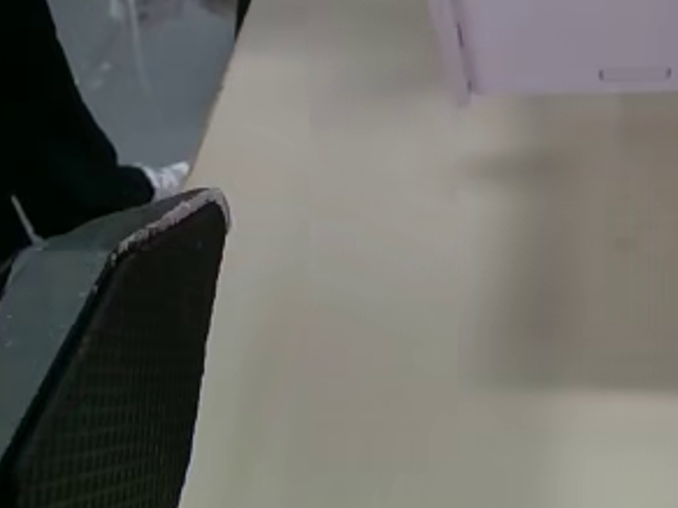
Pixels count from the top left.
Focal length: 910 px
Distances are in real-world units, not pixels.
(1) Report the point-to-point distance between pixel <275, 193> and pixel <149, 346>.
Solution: around 26.8 centimeters
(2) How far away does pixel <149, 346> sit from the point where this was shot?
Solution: around 8.2 centimeters
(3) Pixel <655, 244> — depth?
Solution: around 29.2 centimeters
